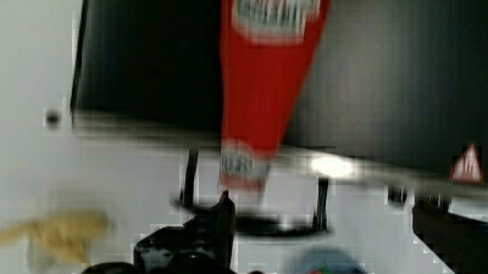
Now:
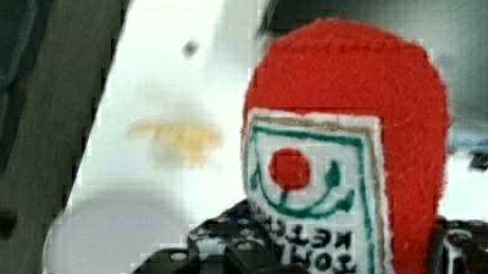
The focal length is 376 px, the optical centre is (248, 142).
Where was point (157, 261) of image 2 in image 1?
on the gripper
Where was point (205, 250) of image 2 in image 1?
moved
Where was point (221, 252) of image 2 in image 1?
moved
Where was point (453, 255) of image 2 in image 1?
moved
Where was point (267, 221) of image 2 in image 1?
moved
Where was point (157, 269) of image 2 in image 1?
on the gripper
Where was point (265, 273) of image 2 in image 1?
on the gripper
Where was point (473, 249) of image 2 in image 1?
on the gripper
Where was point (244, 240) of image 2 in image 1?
on the gripper
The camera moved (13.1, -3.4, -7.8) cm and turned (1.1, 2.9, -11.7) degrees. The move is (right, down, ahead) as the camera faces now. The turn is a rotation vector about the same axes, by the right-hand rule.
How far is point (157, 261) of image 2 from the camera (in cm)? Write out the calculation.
In image 1: it moves with the camera, so can't triangulate
Depth by eye ≈ 10.0 cm
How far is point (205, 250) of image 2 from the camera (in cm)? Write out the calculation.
In image 1: it moved, so can't triangulate
Depth by eye ≈ 10.9 cm
